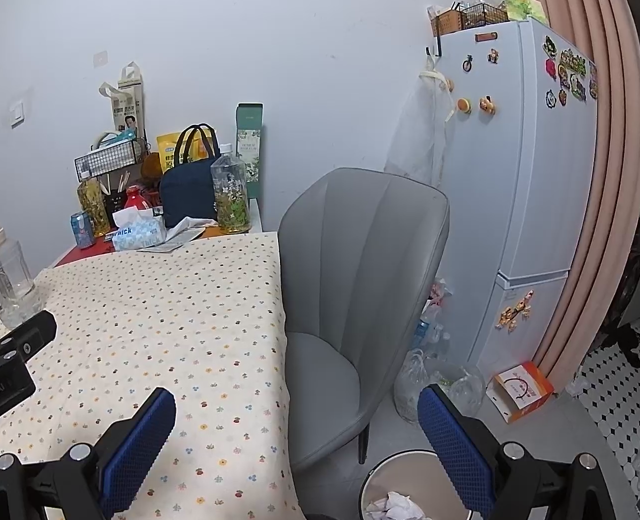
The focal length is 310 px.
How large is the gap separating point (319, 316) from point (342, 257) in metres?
0.192

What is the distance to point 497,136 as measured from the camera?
819mm

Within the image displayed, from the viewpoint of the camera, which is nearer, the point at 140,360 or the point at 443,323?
the point at 140,360

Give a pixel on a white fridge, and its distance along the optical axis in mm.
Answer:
(525, 197), 761 mm

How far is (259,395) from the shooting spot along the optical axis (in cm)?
32.2

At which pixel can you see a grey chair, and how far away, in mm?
(355, 297), 743 mm

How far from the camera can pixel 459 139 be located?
3.292 feet

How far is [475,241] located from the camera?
3.348ft

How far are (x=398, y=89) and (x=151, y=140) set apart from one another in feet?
3.227

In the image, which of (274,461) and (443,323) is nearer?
(274,461)

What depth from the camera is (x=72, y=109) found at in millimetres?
823

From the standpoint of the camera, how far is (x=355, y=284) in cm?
74.5

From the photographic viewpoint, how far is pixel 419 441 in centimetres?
95.9

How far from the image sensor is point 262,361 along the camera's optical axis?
37.3 centimetres

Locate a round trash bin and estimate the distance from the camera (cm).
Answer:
(415, 505), 58.2 cm

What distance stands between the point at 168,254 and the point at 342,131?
0.811 metres

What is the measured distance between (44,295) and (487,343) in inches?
54.98

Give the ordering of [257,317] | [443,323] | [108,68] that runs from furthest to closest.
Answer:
[443,323] > [108,68] > [257,317]

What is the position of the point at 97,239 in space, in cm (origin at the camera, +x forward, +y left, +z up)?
(82.6, 73.0, 9.2)

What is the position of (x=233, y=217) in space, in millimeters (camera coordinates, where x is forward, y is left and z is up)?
(763, 220, 113)
